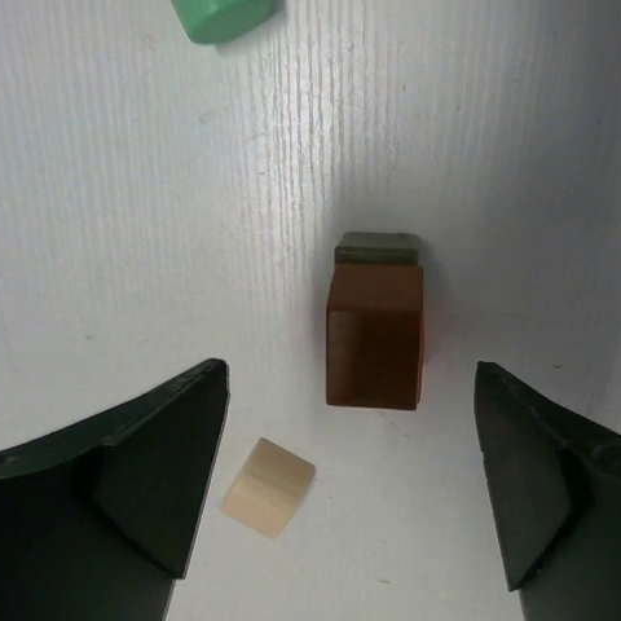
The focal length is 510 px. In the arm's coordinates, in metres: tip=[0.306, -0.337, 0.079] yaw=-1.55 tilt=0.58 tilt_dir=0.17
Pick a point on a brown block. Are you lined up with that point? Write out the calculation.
Brown block: pixel (374, 300)
Going straight down, the gripper lands at: (353, 357)
Error right in the picture ≈ 0.006 m
Error up in the picture ≈ 0.018 m
Picture right, in the arm's axes = (cos(yaw), sin(yaw)) = (cos(-1.55), sin(-1.55)) = (0.021, -1.000)
Picture up, in the arm's axes = (-sin(yaw), cos(yaw)) = (1.000, 0.021)
Move = error right · picture right + error up · picture up = 0.006 · (0.021, -1.000) + 0.018 · (1.000, 0.021) = (0.018, -0.006) m
Target = tip + move = (0.306, -0.337) + (0.018, -0.006) = (0.324, -0.343) m
Length of the move = √(0.018² + (-0.006)²) = 0.019 m
Lined up (within 0.02 m)? 0.019 < 0.02, so yes
